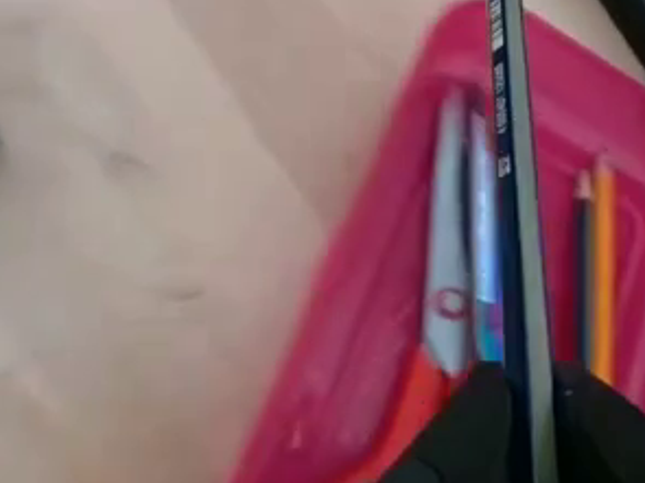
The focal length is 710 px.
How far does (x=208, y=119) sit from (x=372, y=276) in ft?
0.24

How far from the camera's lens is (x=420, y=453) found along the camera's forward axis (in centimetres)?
7.2

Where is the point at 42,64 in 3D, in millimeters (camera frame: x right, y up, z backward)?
(-83, 53, -235)

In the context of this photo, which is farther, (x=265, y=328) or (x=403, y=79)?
(x=403, y=79)

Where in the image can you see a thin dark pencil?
(506, 130)

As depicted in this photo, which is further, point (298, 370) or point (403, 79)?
point (403, 79)

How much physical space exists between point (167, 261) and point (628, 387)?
16.5 centimetres

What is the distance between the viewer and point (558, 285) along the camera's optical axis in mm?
254

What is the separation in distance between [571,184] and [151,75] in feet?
0.51

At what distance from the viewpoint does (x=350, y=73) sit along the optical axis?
25.8 cm

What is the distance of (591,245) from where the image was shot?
0.25 m

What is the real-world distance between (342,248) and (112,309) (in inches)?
2.85

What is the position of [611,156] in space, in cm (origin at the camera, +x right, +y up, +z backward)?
(11.2, 3.3, -26.1)

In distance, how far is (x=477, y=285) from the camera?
0.24 metres

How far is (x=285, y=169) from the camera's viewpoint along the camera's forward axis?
0.802ft

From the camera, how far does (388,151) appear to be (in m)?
0.25

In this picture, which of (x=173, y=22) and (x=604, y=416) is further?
(x=173, y=22)

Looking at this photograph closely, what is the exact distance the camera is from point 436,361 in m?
0.23
